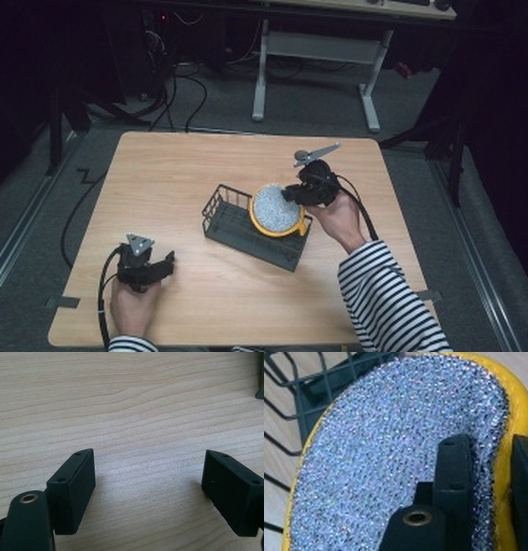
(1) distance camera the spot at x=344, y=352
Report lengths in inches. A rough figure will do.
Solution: 12
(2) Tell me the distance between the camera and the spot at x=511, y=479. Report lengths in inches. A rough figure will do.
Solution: 4
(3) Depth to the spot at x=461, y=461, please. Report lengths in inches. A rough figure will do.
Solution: 3
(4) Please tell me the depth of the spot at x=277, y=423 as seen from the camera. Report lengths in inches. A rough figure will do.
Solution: 12
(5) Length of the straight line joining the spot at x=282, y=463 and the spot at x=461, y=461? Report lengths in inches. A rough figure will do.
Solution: 9
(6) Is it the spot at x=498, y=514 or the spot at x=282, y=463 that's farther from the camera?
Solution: spot at x=282, y=463
